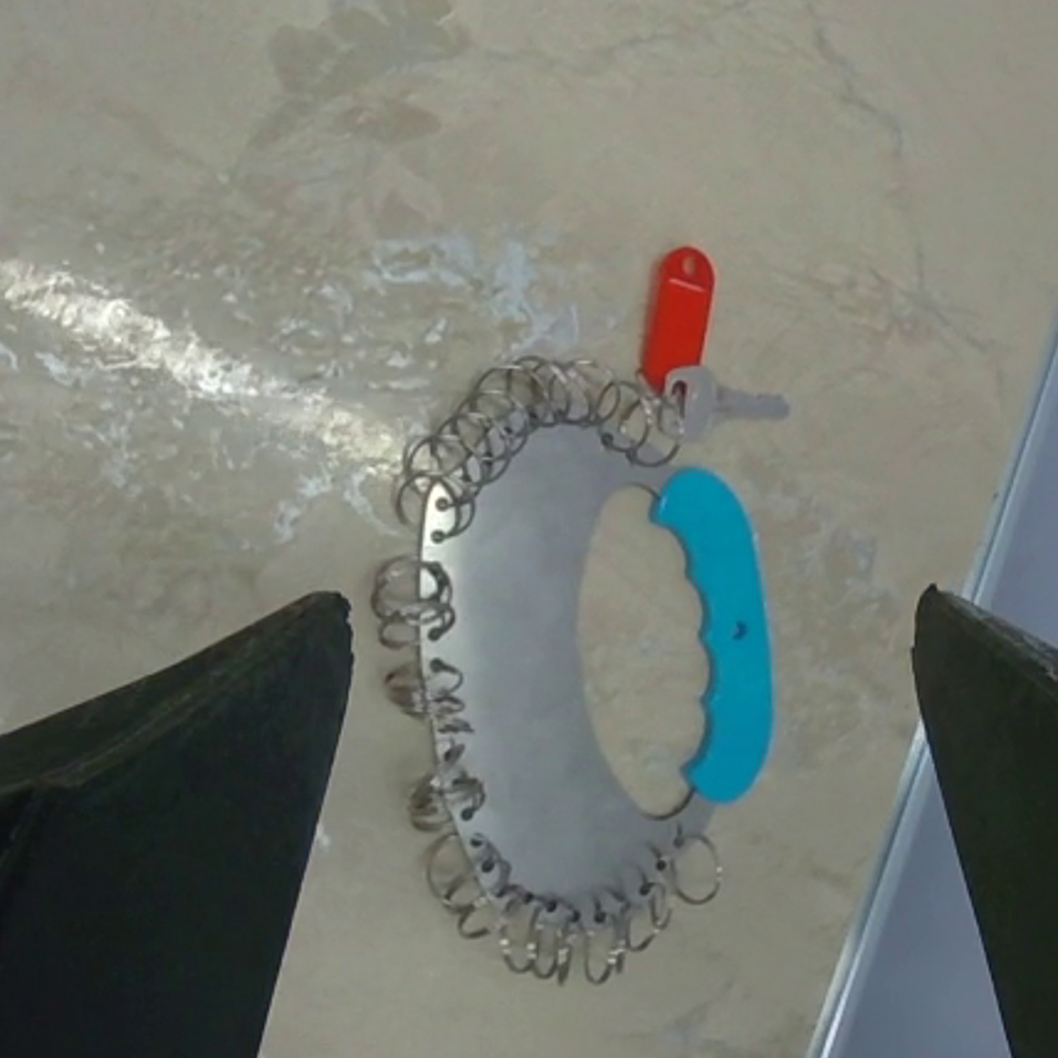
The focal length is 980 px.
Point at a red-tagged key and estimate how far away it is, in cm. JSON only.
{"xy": [685, 280], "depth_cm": 32.2}
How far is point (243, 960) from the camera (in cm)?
10.9
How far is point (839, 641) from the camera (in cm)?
36.6
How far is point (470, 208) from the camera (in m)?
0.29
